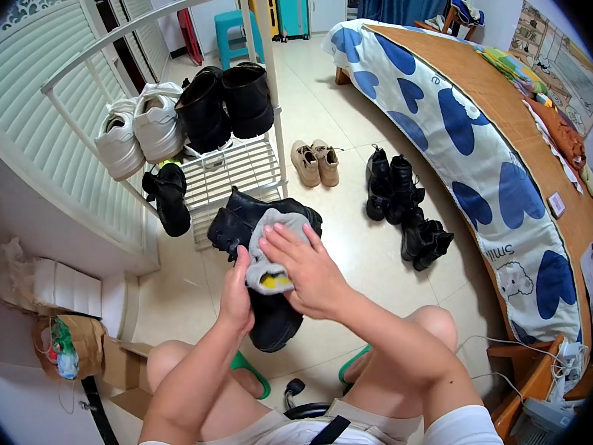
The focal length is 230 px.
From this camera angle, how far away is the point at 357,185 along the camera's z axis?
93.2 cm

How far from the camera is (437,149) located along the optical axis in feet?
2.50

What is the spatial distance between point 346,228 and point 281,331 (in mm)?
594

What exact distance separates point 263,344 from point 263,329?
0.03 meters

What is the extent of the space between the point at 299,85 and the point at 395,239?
3.813ft

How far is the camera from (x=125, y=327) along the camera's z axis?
24.52 inches

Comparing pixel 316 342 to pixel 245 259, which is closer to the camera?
pixel 245 259

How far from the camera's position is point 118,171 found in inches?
12.69

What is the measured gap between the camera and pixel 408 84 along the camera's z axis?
76.0 centimetres

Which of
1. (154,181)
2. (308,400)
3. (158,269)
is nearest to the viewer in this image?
(154,181)

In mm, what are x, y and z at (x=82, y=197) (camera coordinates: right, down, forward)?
(-601, -74, 428)

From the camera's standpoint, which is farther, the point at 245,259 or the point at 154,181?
the point at 154,181

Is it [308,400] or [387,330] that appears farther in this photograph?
[308,400]

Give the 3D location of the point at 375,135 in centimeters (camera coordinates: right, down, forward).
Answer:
(40.0, -43.0, 103.3)

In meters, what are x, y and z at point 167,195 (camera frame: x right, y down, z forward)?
(-0.298, -0.064, 0.469)

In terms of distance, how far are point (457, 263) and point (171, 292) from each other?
1156mm

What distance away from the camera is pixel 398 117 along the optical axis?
90.6 centimetres

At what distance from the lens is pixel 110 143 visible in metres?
0.27

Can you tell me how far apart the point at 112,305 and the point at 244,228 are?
730mm

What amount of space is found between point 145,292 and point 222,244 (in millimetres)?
692

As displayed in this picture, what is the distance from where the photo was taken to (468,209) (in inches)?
27.07

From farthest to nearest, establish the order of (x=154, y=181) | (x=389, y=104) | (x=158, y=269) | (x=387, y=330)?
(x=389, y=104) → (x=158, y=269) → (x=154, y=181) → (x=387, y=330)

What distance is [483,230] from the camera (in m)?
0.64
